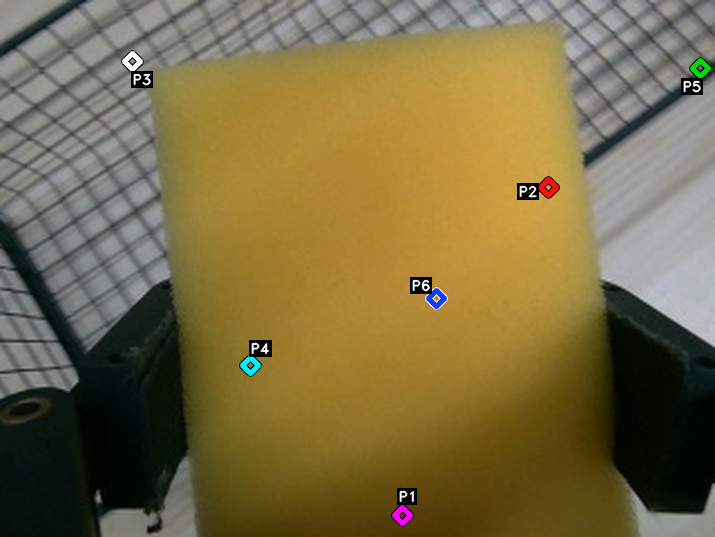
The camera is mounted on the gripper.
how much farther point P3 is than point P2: 6.3 inches.
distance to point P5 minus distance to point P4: 6.3 inches.
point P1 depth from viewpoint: 2.9 inches.
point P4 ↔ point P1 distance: 1.3 inches.
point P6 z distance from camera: 3.0 inches.
